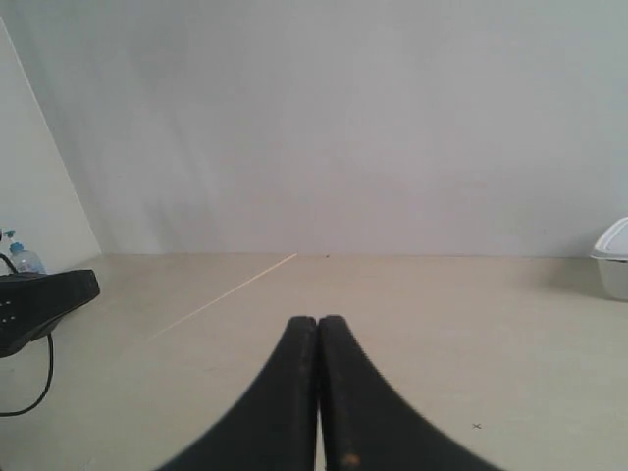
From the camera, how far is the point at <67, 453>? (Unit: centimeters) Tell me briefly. The distance between the lens and the point at <67, 453> is 60.5 centimeters.
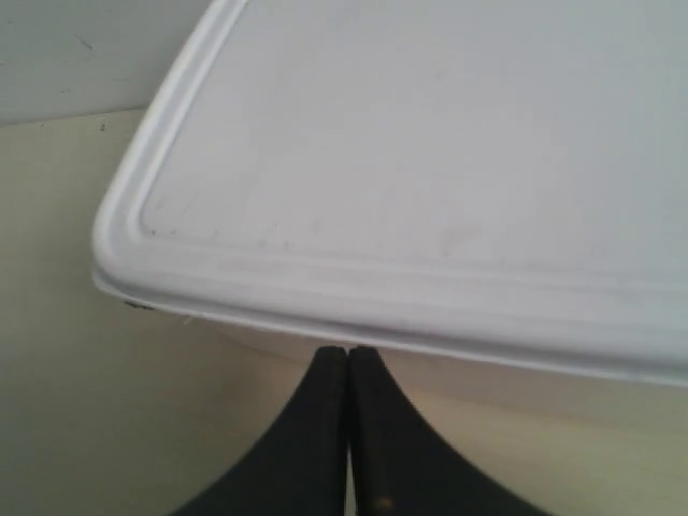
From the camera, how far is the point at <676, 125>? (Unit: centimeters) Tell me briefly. The distance between the lens and the point at <676, 125> is 11.8 centimeters.
